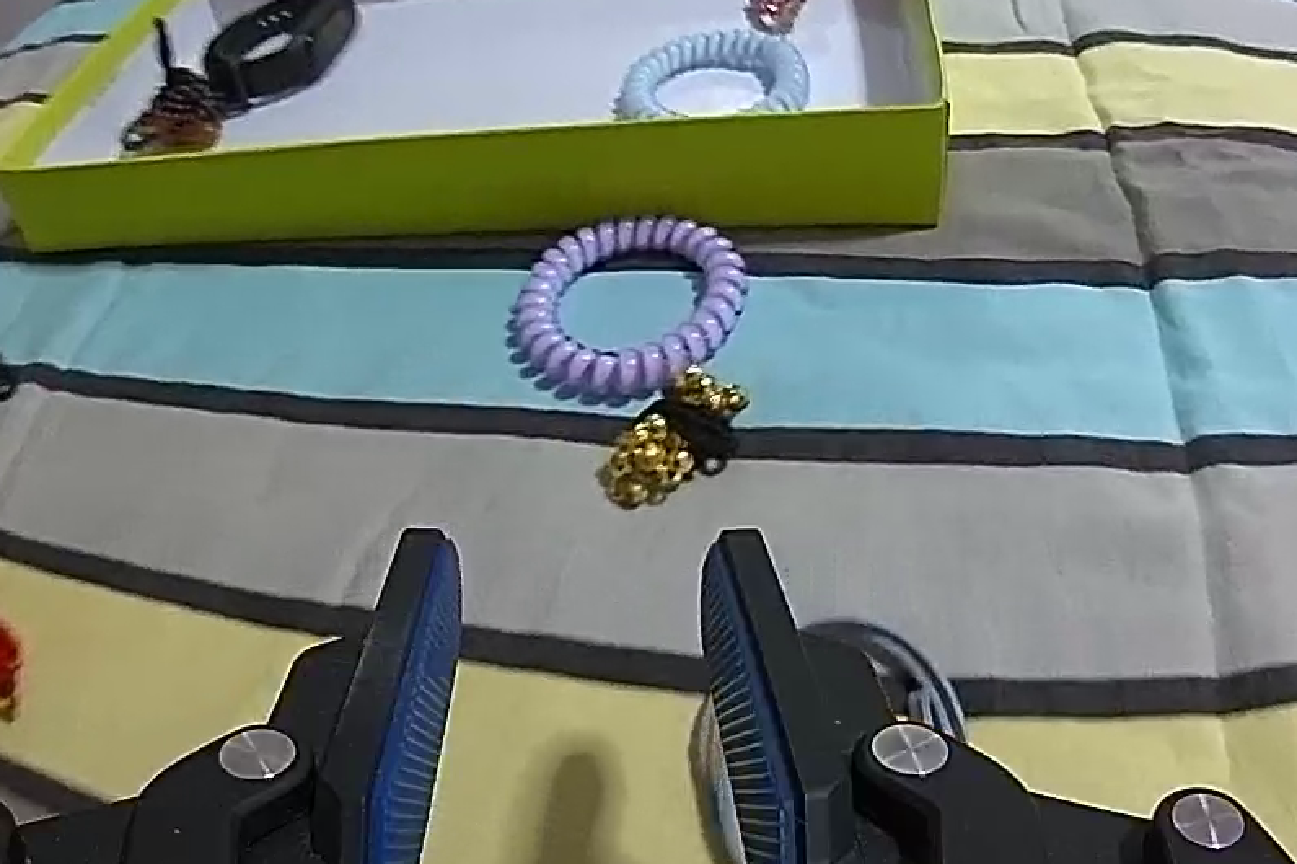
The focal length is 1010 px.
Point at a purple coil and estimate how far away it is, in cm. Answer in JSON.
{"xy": [593, 374], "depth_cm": 20.7}
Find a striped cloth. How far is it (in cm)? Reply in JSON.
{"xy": [1172, 440], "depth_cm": 17.0}
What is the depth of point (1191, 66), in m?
0.25
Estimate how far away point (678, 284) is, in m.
0.23
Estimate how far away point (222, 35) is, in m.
0.35
